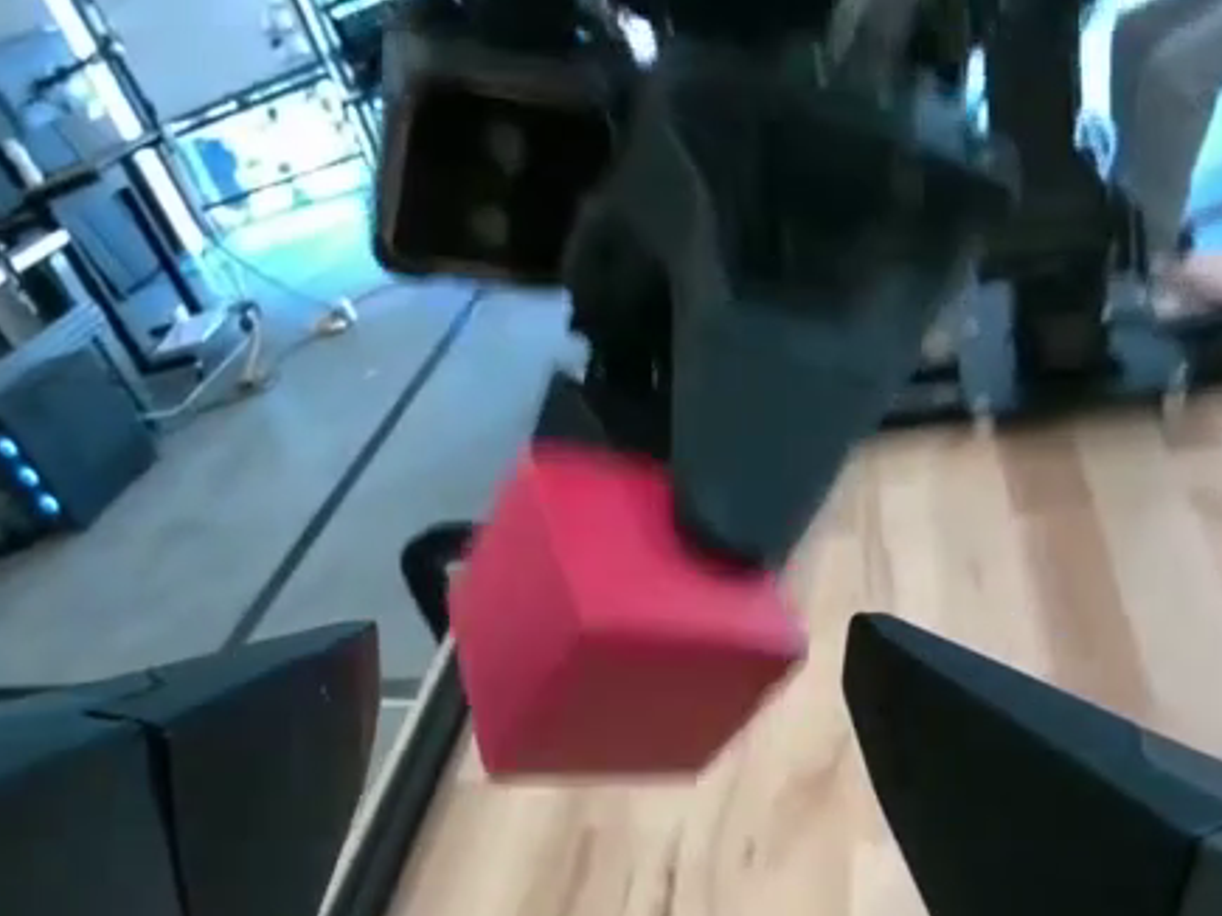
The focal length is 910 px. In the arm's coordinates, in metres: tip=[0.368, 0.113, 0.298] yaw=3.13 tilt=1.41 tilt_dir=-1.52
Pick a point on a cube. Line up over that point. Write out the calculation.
Cube: pixel (619, 619)
Going straight down, the gripper lands at: (610, 660)
Error right in the image: about 0.004 m
Error up in the image: about -0.009 m, ignoring height (the point only appears above the landing spot because of the viewpoint)
Image right, in the arm's axes = (cos(yaw), sin(yaw)) = (cos(3.13), sin(3.13)) = (-1.000, 0.012)
Image up, in the arm's axes = (-sin(yaw), cos(yaw)) = (-0.012, -1.000)
Move = error right * image right + error up * image up = 0.004 * (-1.000, 0.012) + (-0.009) * (-0.012, -1.000) = (-0.004, 0.009) m
Goal = tip + move = (0.368, 0.113) + (-0.004, 0.009) = (0.364, 0.122) m
Length of the move = sqrt((-0.004)^2 + 0.009^2) = 0.010 m
Lined up before the move (within 0.02 m)? 0.010 < 0.02, so yes
